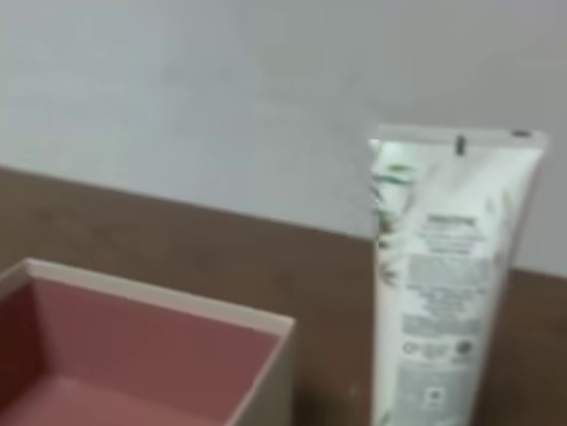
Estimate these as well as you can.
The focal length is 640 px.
<question>how far away is the white tube seen at x=448, y=311 from the camera in this shot
Report lengths in millimeters.</question>
<answer>The estimated depth of the white tube seen at x=448, y=311 from the camera is 300 mm.</answer>
<question>For this image, determine the depth of the point at x=552, y=417. Report lengths in millimeters.</question>
<answer>The distance from the camera to the point at x=552, y=417 is 423 mm.</answer>
<question>i need the depth for the point at x=256, y=326
Report lengths in millimeters.</question>
<answer>The camera's distance to the point at x=256, y=326 comes out to 365 mm.</answer>
<question>Could you estimate how far the point at x=442, y=163 is from the camera, in millimeters?</question>
<answer>Seen from the camera, the point at x=442, y=163 lies at a depth of 286 mm.</answer>
<question>Is the point at x=365, y=244 farther from the camera than the point at x=524, y=67, or is it the other way around?</question>
<answer>Between the point at x=365, y=244 and the point at x=524, y=67, the one lying at greater depth is the point at x=365, y=244.</answer>
<question>Compared with the point at x=212, y=360, is the point at x=275, y=224 closer to the camera? True or false?</question>
<answer>false</answer>
